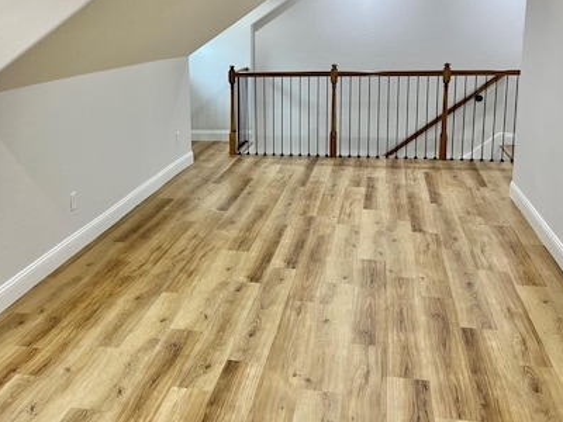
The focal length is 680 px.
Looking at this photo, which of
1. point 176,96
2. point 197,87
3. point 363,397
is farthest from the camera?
point 197,87

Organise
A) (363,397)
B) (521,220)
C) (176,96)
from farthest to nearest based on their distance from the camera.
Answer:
1. (176,96)
2. (521,220)
3. (363,397)

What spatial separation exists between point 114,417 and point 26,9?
5.90 feet

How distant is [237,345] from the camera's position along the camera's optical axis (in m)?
3.24

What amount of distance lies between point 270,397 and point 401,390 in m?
0.54

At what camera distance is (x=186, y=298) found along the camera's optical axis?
3.76 meters

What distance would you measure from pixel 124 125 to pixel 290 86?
4.36 meters

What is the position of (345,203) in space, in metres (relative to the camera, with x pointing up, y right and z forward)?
(0.07, 0.52, 5.70)

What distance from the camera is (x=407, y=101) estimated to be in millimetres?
9126

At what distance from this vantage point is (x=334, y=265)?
14.1 feet

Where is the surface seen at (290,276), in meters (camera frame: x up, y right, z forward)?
(-0.39, 0.05, 4.10)

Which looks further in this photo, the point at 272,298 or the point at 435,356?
the point at 272,298

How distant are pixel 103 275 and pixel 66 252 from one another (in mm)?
378

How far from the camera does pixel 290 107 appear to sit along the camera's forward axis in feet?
30.4

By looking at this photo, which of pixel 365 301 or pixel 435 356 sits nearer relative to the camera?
pixel 435 356

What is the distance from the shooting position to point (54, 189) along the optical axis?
13.2 ft

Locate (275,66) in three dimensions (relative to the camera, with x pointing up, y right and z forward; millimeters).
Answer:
(1928, -86, 9075)

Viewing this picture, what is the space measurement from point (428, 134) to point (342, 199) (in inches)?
151

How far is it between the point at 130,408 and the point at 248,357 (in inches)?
24.8

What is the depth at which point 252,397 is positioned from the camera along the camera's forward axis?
9.21 ft

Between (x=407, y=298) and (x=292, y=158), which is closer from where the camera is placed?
(x=407, y=298)

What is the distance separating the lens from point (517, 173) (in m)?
5.73

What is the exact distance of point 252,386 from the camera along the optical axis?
2.89 m
